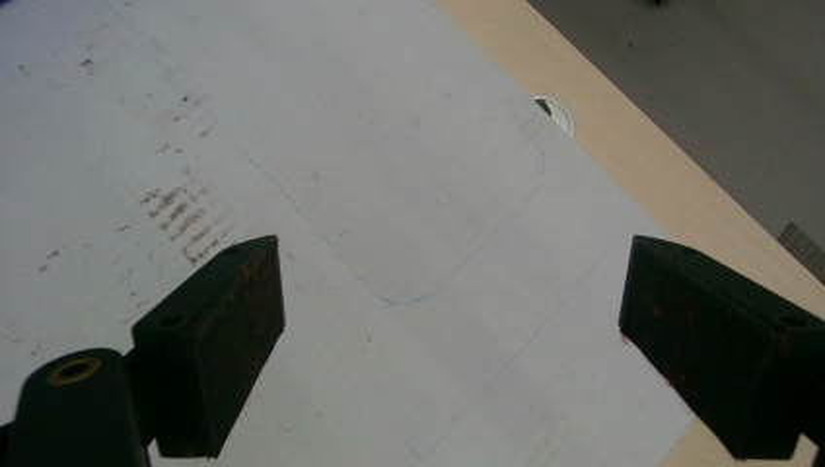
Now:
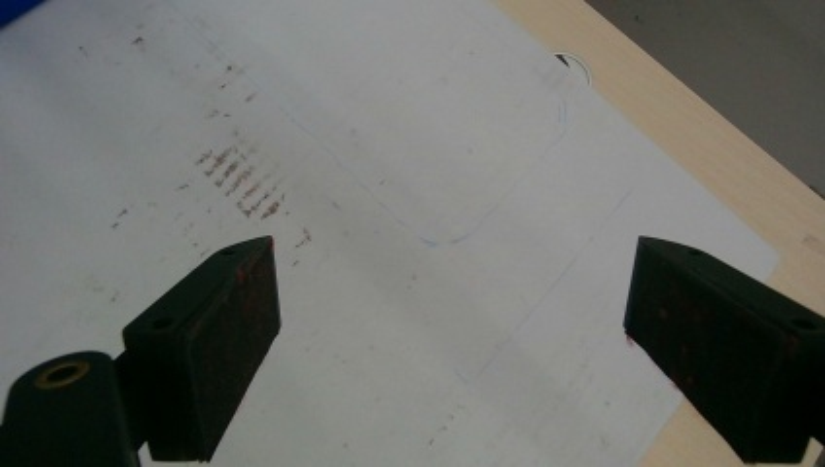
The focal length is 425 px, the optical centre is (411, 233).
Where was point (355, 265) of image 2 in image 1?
[306, 323]
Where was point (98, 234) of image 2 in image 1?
[22, 278]
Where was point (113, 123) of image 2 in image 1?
[51, 153]
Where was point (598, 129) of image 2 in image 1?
[576, 184]
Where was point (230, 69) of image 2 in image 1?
[186, 99]
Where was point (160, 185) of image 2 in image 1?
[98, 226]
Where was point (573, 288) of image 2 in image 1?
[538, 357]
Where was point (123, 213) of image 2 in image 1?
[54, 254]
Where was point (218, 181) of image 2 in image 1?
[164, 224]
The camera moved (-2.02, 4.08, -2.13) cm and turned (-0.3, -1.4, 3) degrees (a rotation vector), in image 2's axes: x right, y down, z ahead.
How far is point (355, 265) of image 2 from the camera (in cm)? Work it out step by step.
In image 1: (306, 323)
Lens distortion: small
Without the rotation = (306, 323) rotated by (0.3, 1.4, -3) degrees = (322, 325)
Disparity in y = 325 - 265 = 60 px
Pixels from centre = 325 - 233 = 92 px
Depth = (focal length * move down - pixels from centre * move ahead) / disparity = (425 * 4.08 - 92 * (-2.13)) / 60 = (1734 - (-195.96)) / 60 = 1929.96 / 60 = 32.2 cm
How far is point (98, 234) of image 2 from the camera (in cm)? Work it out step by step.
In image 1: (22, 278)
Lens distortion: small
Without the rotation = (22, 278) rotated by (0.3, 1.4, -3) degrees = (44, 294)
Disparity in y = 294 - 234 = 60 px
Pixels from centre = 294 - 233 = 61 px
Depth = (focal length * move down - pixels from centre * move ahead) / disparity = (425 * 4.08 - 61 * (-2.13)) / 60 = (1734 - (-129.93)) / 60 = 1863.93 / 60 = 31.1 cm
